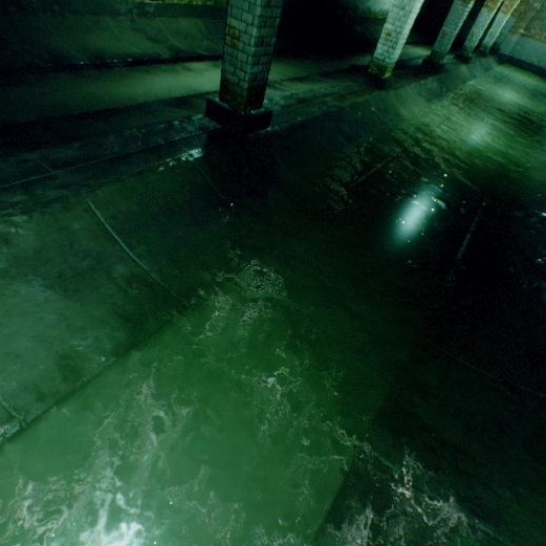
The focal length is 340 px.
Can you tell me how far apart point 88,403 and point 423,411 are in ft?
7.82

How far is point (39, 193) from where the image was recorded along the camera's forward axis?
2.78 m

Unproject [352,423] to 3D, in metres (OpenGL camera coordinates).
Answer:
(0.60, -1.13, -2.49)

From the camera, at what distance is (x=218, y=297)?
305cm

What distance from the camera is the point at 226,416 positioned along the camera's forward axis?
7.63 ft

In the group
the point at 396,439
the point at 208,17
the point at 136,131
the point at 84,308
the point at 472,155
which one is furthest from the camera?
the point at 208,17

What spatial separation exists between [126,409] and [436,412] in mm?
2252

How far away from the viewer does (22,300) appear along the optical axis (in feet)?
7.74

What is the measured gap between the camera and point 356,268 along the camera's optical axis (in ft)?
12.4

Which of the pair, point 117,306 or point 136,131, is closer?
point 117,306

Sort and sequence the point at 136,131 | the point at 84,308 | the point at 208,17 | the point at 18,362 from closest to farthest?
1. the point at 18,362
2. the point at 84,308
3. the point at 136,131
4. the point at 208,17

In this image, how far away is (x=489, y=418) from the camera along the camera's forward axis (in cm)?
254

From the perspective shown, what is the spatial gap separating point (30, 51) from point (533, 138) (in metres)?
11.7

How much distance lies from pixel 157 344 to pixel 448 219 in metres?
4.57

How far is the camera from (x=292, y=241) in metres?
3.86

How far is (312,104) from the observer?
5938 millimetres

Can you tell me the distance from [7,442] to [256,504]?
4.76ft

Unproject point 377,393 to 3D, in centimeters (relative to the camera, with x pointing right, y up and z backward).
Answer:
(86, -99, -272)

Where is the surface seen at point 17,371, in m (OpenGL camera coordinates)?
(-1.59, -0.61, -2.10)

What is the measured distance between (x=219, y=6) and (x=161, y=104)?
583 centimetres

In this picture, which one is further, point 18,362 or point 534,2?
point 534,2

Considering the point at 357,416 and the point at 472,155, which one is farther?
the point at 472,155

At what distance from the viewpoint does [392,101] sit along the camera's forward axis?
7763mm
